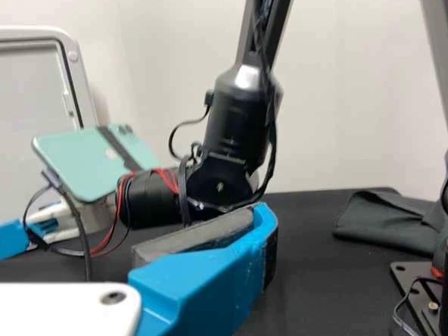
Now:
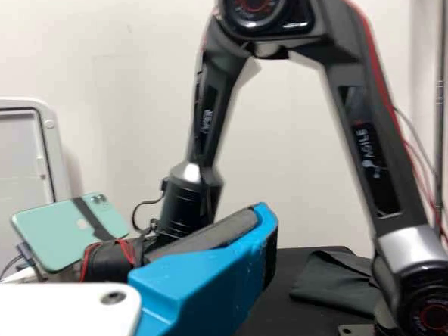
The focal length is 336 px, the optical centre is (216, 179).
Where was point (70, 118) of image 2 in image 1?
[94, 52]
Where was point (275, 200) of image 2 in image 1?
[315, 138]
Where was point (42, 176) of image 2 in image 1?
[70, 113]
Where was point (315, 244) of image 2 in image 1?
[358, 185]
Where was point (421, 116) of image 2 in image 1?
out of view
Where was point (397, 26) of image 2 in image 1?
out of view
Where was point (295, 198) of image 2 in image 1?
[337, 136]
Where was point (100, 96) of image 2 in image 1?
[123, 26]
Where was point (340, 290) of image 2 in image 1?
[389, 229]
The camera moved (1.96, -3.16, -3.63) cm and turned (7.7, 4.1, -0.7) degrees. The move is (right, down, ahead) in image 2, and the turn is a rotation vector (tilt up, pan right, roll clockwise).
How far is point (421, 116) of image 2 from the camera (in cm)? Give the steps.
Match in image 1: out of view, so can't triangulate
Depth ≈ 67.5 cm
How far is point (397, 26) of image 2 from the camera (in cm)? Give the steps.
Match in image 1: out of view, so can't triangulate
Depth ≈ 64.1 cm
